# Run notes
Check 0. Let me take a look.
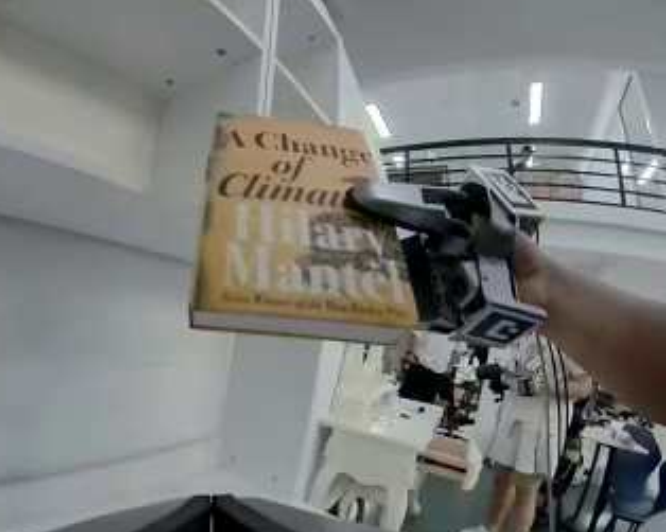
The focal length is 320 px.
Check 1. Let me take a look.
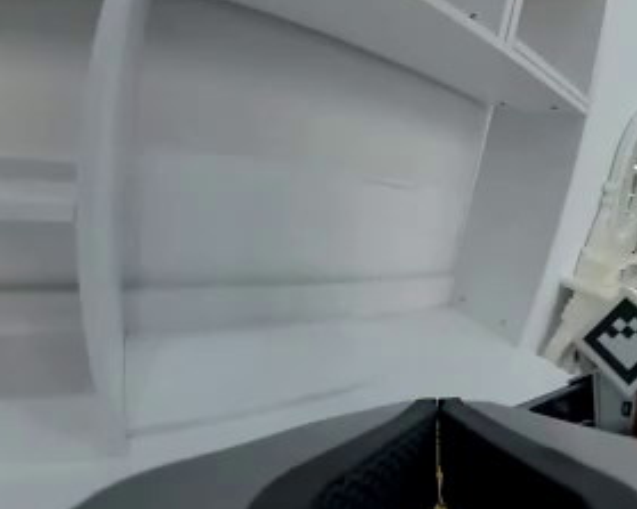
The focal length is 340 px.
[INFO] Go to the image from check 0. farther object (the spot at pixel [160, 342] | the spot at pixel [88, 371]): The spot at pixel [160, 342].
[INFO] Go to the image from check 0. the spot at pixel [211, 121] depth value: 0.504 m.
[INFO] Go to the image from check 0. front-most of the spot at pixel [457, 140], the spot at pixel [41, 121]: The spot at pixel [41, 121].
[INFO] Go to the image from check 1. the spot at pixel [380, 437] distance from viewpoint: 0.081 m.
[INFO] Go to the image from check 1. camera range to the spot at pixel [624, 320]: 0.190 m.
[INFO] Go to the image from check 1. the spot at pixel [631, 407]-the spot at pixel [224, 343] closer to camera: The spot at pixel [631, 407].
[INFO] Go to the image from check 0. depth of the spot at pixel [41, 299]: 0.345 m.
